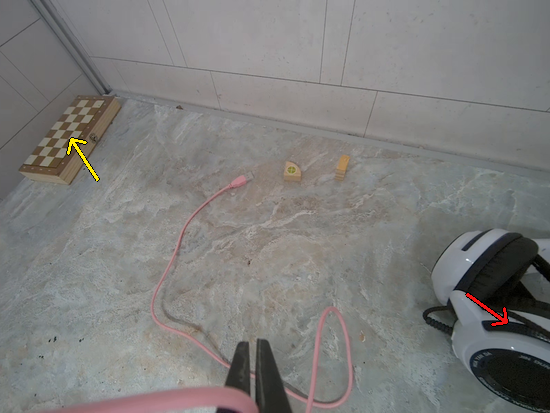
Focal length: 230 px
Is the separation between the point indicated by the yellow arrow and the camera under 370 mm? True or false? False
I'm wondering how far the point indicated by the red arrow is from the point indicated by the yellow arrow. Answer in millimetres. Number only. 769
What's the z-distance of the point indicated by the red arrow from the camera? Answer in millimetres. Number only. 223
